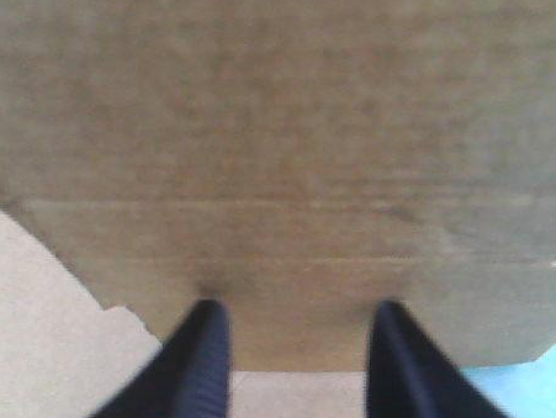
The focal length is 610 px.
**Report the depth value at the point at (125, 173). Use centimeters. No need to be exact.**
I'd say 8 centimeters.

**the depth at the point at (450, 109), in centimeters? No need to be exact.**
Looks like 7 centimeters.

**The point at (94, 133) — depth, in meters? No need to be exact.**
The point at (94, 133) sits about 0.07 meters away.

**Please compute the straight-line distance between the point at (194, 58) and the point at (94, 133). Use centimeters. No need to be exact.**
approx 2 centimeters

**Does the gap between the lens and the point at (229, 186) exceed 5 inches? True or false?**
False

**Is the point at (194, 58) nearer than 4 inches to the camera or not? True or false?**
True

